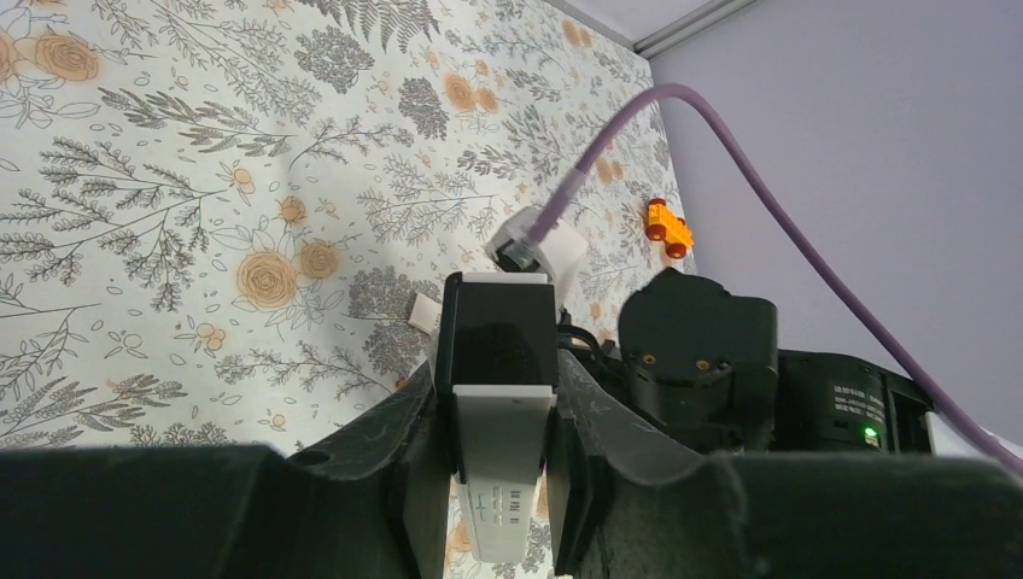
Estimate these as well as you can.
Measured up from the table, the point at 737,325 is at 10 inches.
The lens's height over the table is 14 inches.
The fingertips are 9 inches off the table.
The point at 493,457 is 10 inches above the table.
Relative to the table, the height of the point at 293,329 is 0 inches.
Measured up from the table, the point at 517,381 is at 11 inches.
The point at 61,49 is 0 inches above the table.
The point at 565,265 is 7 inches above the table.
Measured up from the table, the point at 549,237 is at 7 inches.
